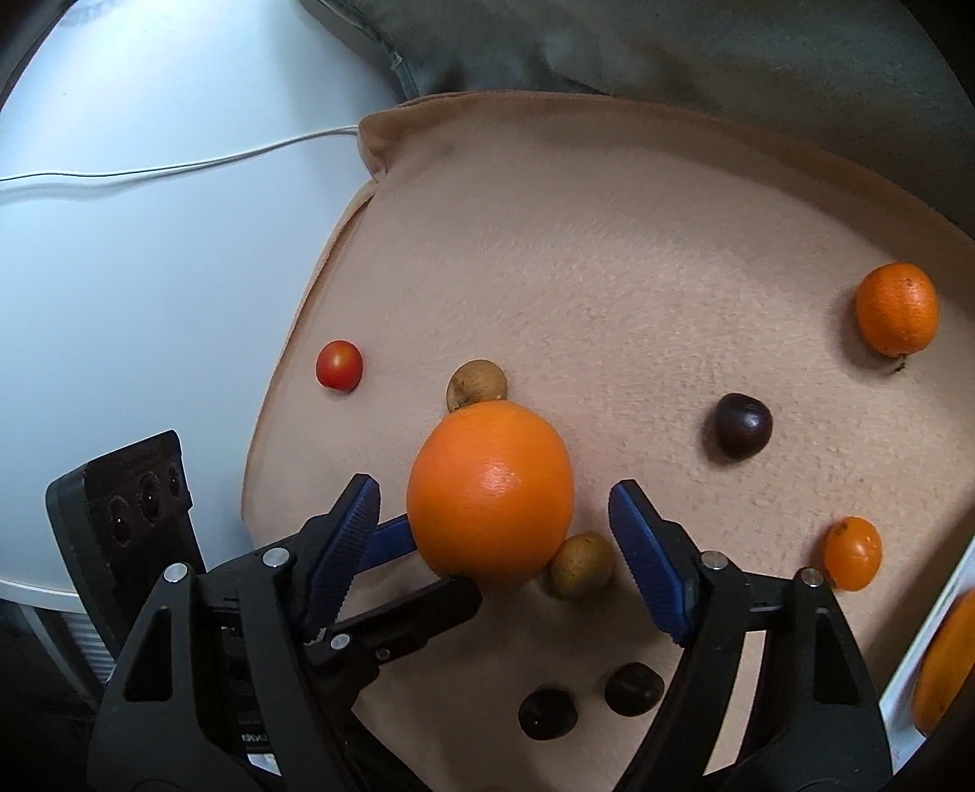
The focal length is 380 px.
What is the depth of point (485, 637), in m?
0.154
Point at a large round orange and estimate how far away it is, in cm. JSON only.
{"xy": [489, 490], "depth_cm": 11.5}
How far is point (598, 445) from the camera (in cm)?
14.4
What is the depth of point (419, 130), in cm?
22.7
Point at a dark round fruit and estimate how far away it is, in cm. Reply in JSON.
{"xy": [634, 688], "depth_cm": 9.9}
